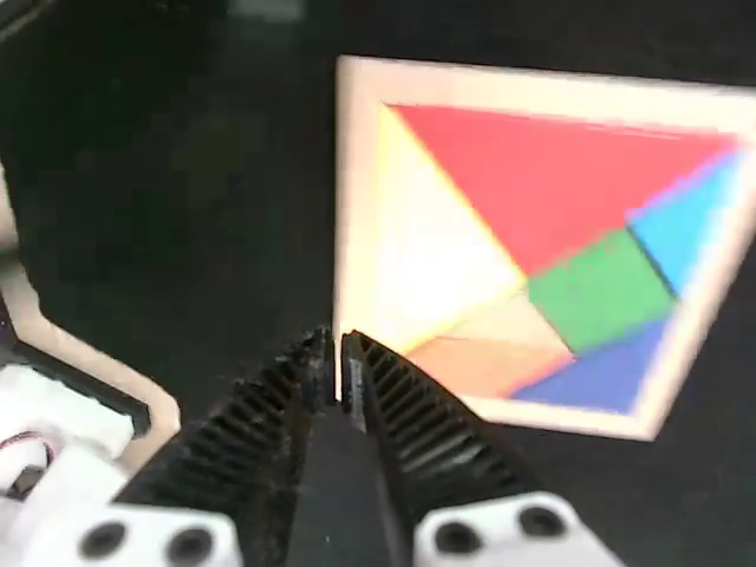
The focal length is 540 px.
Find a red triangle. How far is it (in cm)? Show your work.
Location: (552, 182)
Edges: (551, 263), (565, 121)
Apparent size = sqrt((565 - 551)**2 + (263 - 121)**2) = 143 px
True size ~ 4.7 cm
Depth = focal length * true size / apparent size = 540 * 4.7 / 143 = 17.7 cm
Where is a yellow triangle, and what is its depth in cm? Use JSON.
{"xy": [444, 266], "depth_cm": 18.3}
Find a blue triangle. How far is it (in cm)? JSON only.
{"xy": [603, 380], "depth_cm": 20.6}
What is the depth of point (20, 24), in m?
0.151
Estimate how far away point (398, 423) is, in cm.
9.8
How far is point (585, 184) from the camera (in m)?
0.165
